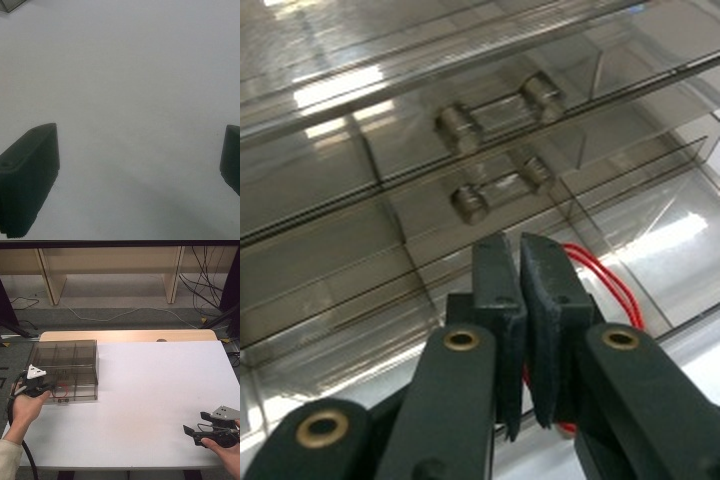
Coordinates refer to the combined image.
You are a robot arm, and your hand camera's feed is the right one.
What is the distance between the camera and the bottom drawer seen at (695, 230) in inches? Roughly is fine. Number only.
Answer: 8
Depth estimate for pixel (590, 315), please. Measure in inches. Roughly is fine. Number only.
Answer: 3
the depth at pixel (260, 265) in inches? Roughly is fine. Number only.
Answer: 5
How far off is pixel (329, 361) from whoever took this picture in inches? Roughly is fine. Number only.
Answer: 7
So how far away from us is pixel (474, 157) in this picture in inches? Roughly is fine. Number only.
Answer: 5
